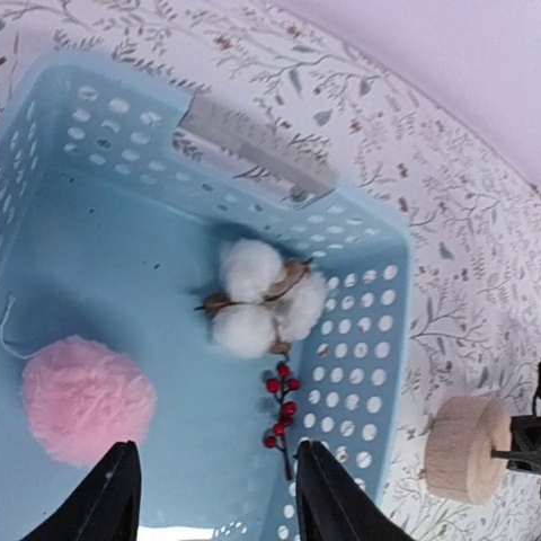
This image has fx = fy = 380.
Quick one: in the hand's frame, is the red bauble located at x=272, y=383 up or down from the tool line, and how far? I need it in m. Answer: down by 0.074
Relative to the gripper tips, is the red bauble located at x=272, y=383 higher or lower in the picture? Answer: higher
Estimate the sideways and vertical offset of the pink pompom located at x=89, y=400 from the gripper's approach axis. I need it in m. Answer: left by 0.053, then down by 0.025
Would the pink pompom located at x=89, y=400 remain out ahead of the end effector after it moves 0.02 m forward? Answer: yep
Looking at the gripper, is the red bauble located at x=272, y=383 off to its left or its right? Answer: right
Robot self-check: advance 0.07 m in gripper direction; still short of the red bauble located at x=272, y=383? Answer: yep
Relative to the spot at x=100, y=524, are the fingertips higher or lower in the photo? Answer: higher
